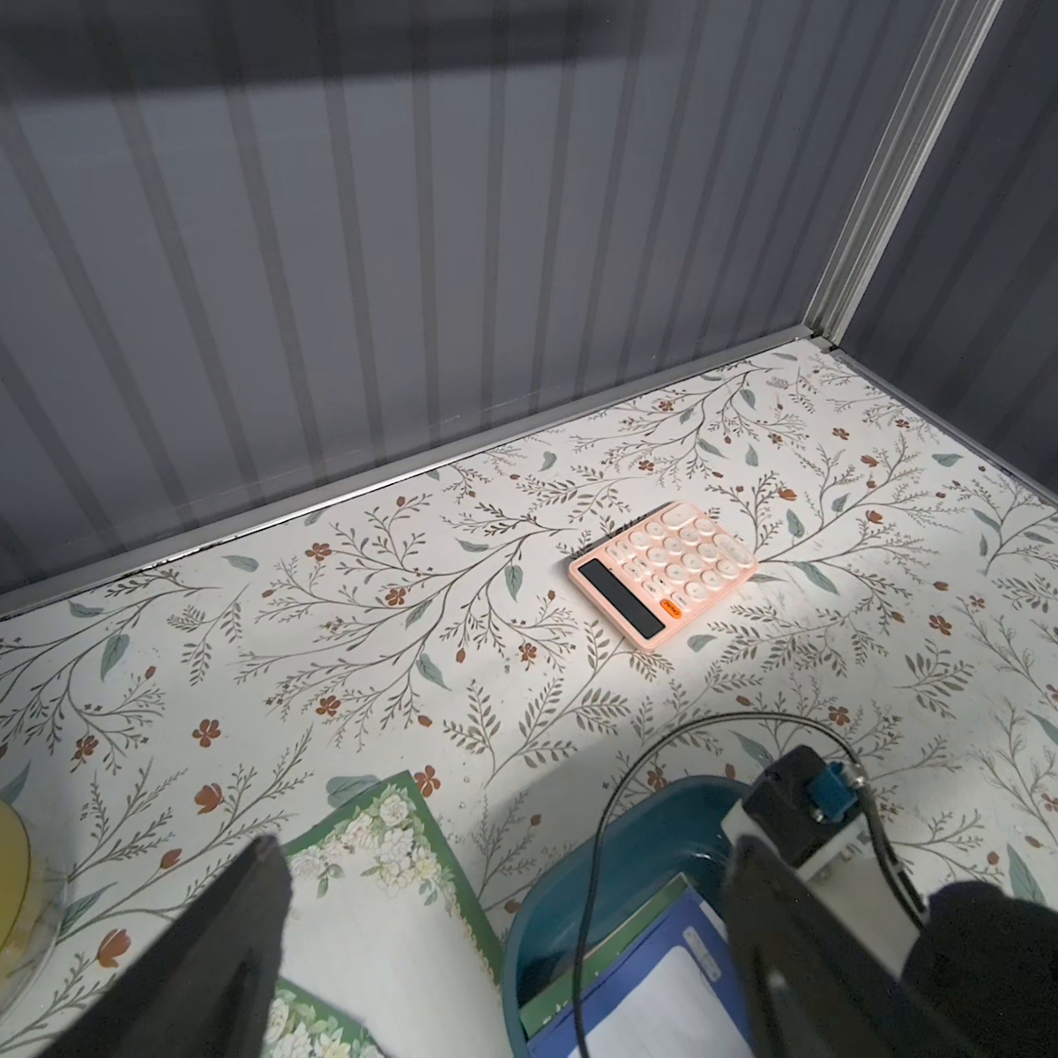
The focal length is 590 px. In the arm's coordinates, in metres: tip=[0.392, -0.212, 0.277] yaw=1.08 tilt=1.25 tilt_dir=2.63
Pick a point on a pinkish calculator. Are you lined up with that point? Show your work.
Pinkish calculator: at (654, 575)
Going straight down, the gripper lands at: (471, 1055)
Error right in the picture: about 0.128 m
Error up in the picture: about 0.260 m
Picture right, in the arm's axes = (cos(yaw), sin(yaw)) = (cos(1.08), sin(1.08)) = (0.471, 0.882)
Picture up, in the arm's axes = (-sin(yaw), cos(yaw)) = (-0.882, 0.471)
Move = error right * picture right + error up * picture up = 0.128 * (0.471, 0.882) + 0.260 * (-0.882, 0.471) = (-0.169, 0.235) m
Goal = tip + move = (0.392, -0.212) + (-0.169, 0.235) = (0.223, 0.023) m
Length of the move = sqrt((-0.169)^2 + 0.235^2) = 0.289 m
Lined up (within 0.02 m)? 0.289 >= 0.02, so no
